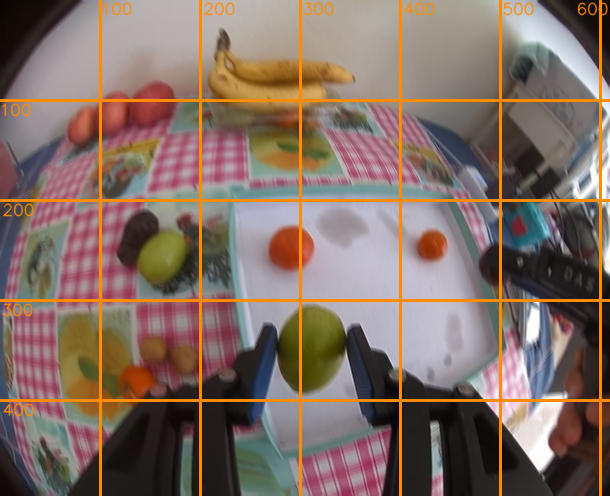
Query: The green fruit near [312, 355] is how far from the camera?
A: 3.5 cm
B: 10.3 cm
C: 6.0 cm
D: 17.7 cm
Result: B: 10.3 cm
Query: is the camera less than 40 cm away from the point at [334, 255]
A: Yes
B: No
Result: A: Yes
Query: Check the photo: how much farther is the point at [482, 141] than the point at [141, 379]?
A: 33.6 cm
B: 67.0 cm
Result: A: 33.6 cm
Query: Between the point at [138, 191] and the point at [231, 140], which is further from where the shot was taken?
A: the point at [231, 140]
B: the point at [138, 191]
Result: A: the point at [231, 140]
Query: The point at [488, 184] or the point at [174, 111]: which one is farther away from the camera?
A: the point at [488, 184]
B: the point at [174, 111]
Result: A: the point at [488, 184]
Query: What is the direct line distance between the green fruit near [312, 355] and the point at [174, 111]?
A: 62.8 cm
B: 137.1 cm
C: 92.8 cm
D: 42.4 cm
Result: D: 42.4 cm
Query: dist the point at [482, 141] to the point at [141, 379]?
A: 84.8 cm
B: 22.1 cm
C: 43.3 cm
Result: A: 84.8 cm
